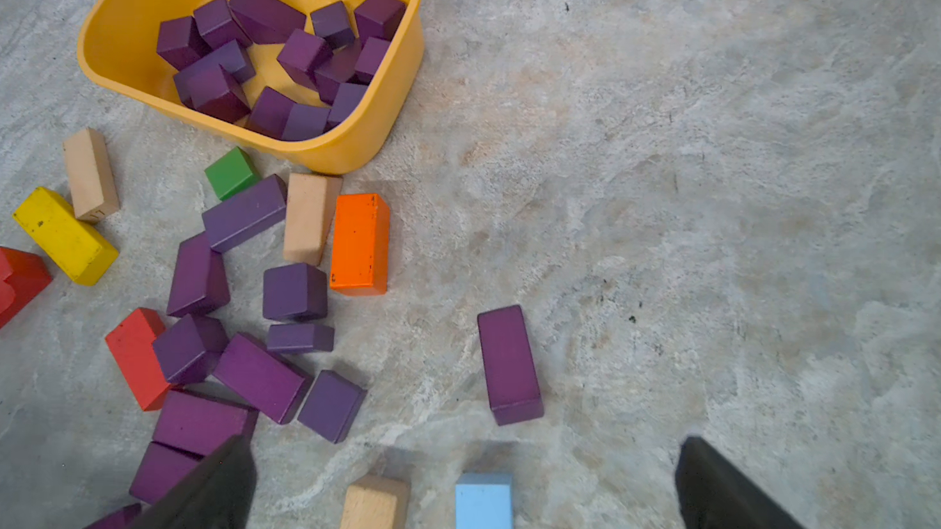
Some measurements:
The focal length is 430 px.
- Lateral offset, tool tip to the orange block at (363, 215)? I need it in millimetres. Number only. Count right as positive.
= -79
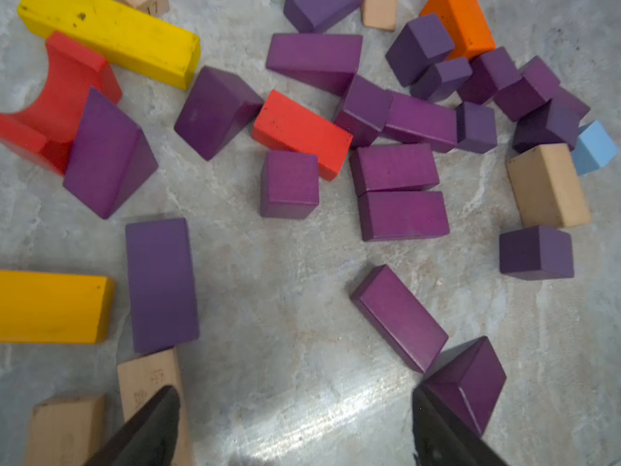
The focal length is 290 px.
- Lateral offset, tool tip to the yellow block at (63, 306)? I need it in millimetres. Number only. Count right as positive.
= -108
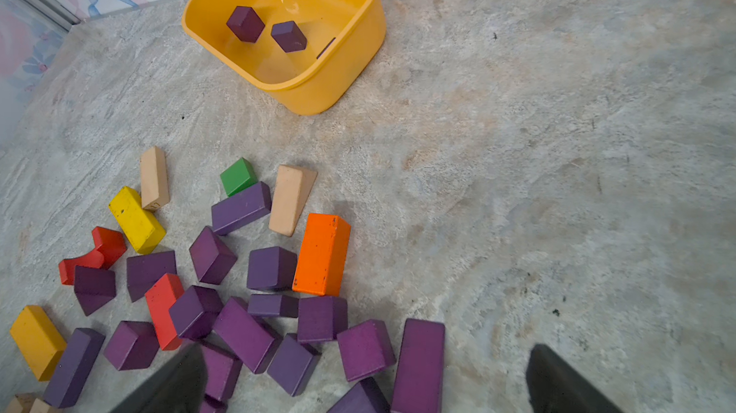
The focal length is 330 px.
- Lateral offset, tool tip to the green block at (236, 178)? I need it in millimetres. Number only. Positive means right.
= -152
